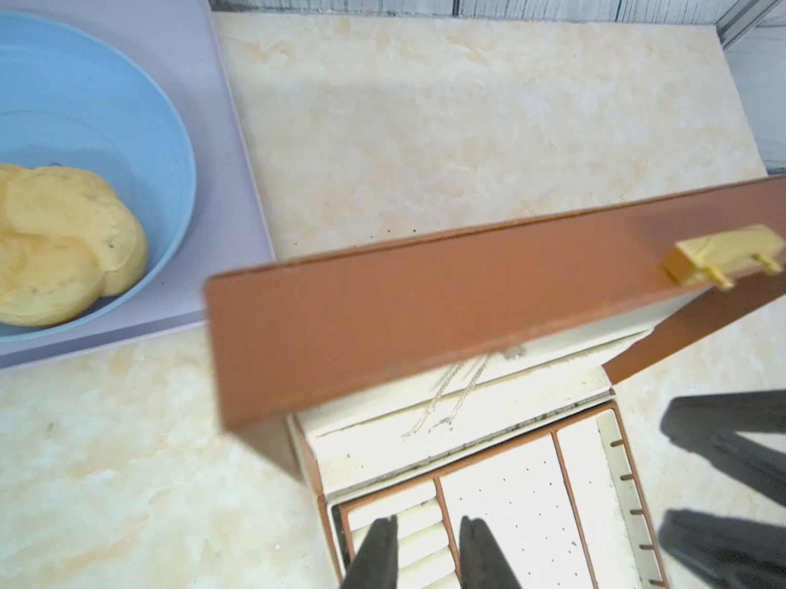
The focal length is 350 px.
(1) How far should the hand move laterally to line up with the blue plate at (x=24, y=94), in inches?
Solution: 9.9 to the left
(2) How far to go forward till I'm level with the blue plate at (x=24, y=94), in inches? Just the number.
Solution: 7.9
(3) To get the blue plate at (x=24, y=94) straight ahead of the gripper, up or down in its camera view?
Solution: up
